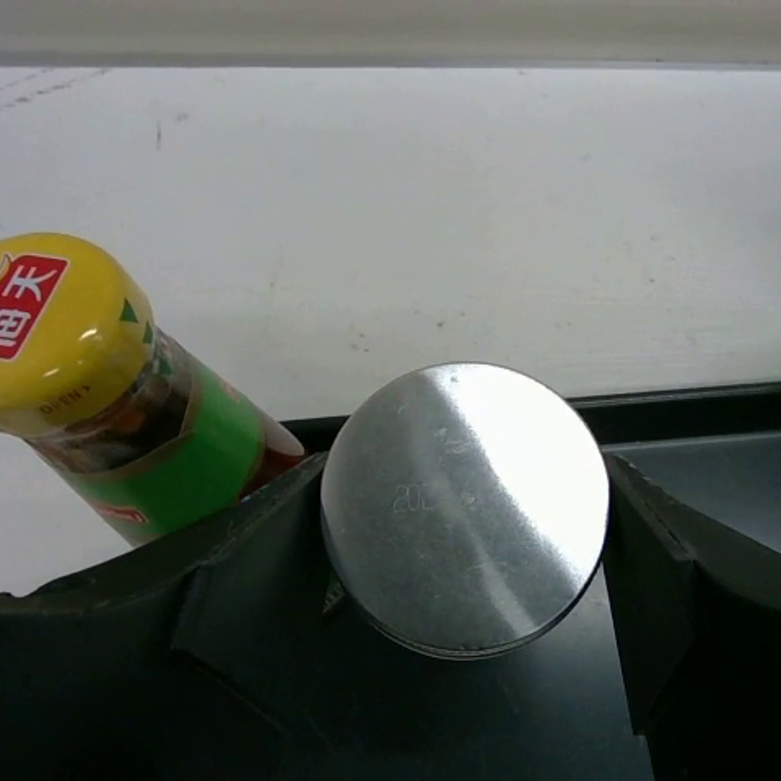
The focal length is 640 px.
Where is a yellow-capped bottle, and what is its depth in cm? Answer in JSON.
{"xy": [77, 381], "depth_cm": 9.7}
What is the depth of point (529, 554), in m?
0.119
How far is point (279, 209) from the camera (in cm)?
35.5
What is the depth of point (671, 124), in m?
0.392
